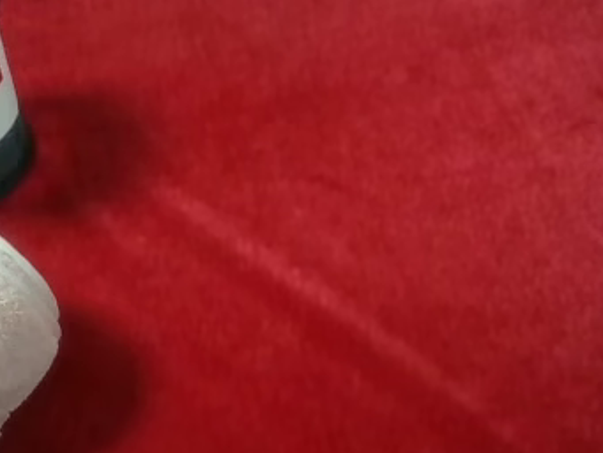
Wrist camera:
### Distance of point (374, 246) from the lens? [centimetres] Leave out the unit.
47.7

### Distance of point (589, 376) from the lens? [centimetres] Leave out the unit.
43.4

### Distance of point (223, 294) from the lens? [centimetres] Leave out the unit.
46.0

